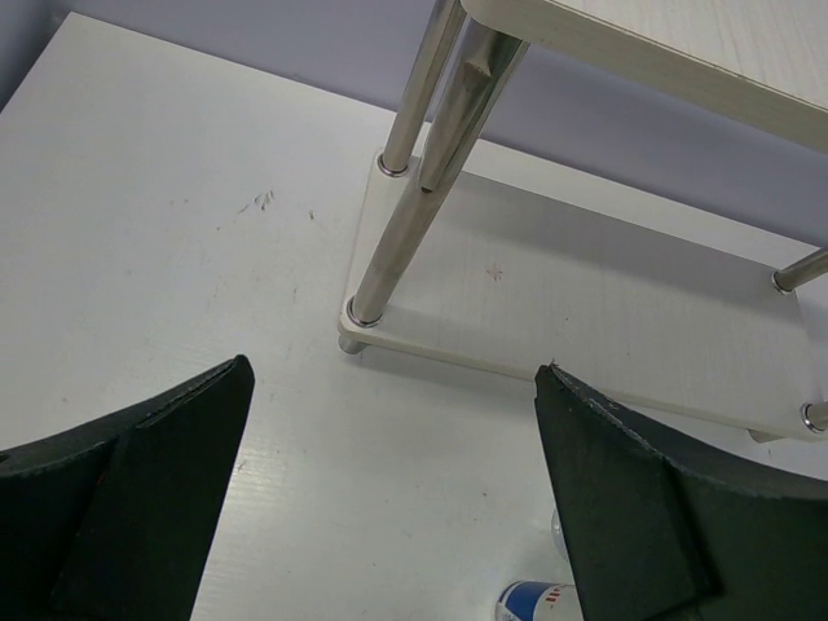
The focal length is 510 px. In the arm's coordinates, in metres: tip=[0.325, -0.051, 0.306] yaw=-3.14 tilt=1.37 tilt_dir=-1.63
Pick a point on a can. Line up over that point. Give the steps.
Can: at (527, 600)
Going straight down, the gripper lands at: (296, 499)
Gap right in the picture ≈ 0.170 m
Gap up in the picture ≈ -0.068 m
Picture right, in the arm's axes = (cos(yaw), sin(yaw)) = (cos(-3.14), sin(-3.14)) = (-1.000, -0.002)
Picture up, in the arm's axes = (-sin(yaw), cos(yaw)) = (0.002, -1.000)
Move = gap right * picture right + gap up * picture up = 0.170 * (-1.000, -0.002) + (-0.068) * (0.002, -1.000) = (-0.170, 0.068) m
New position = tip + move = (0.325, -0.051) + (-0.170, 0.068) = (0.155, 0.017) m
Length of the move = sqrt((-0.170)^2 + 0.068^2) = 0.183 m
Already lined up (within 0.02 m)? 0.183 >= 0.02, so no
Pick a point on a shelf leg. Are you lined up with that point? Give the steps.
Shelf leg: at (446, 18)
Going straight down, the gripper lands at: (296, 499)
Gap right in the picture ≈ 0.044 m
Gap up in the picture ≈ 0.283 m
Picture right, in the arm's axes = (cos(yaw), sin(yaw)) = (cos(-3.14), sin(-3.14)) = (-1.000, -0.002)
Picture up, in the arm's axes = (-sin(yaw), cos(yaw)) = (0.002, -1.000)
Move = gap right * picture right + gap up * picture up = 0.044 * (-1.000, -0.002) + 0.283 * (0.002, -1.000) = (-0.043, -0.283) m
New position = tip + move = (0.325, -0.051) + (-0.043, -0.283) = (0.282, -0.334) m
Length of the move = sqrt((-0.043)^2 + (-0.283)^2) = 0.286 m
Lined up (within 0.02 m)? 0.286 >= 0.02, so no
